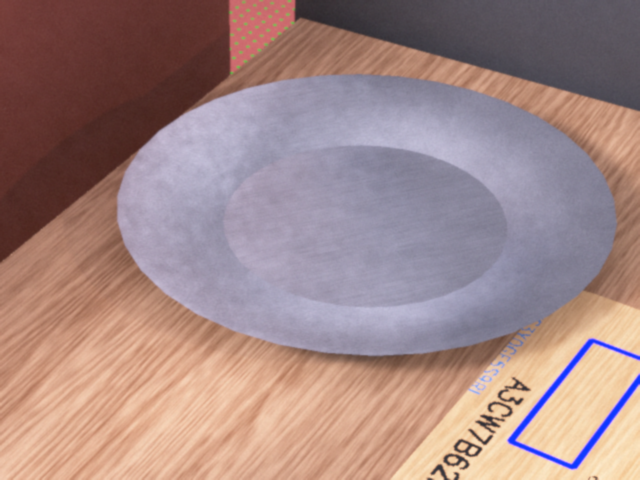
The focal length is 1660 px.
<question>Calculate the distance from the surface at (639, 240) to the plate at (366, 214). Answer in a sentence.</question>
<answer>A straight line from the surface at (639, 240) to the plate at (366, 214) would be 0.143 metres long.</answer>
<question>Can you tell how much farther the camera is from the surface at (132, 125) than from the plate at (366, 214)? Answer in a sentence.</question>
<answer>The surface at (132, 125) is farther from the camera than the plate at (366, 214) by 0.162 metres.</answer>
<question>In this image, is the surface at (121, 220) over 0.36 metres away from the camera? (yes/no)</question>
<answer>yes</answer>
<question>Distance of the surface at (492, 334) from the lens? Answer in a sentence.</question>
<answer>The distance between the camera and the surface at (492, 334) comes out to 0.767 metres.</answer>
